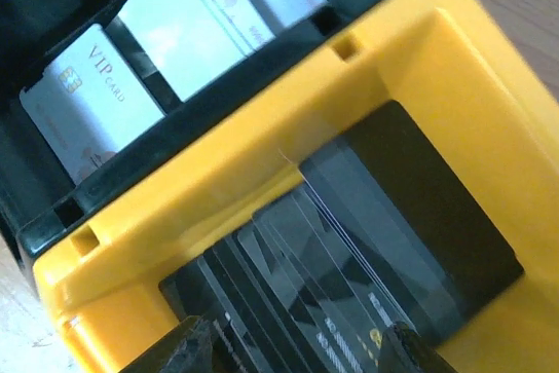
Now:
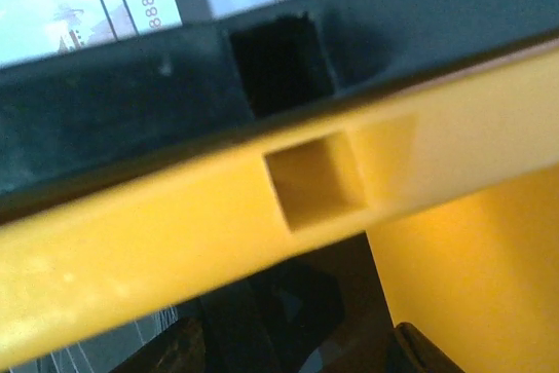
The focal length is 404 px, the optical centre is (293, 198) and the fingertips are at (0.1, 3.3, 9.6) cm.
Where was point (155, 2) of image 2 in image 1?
[259, 31]
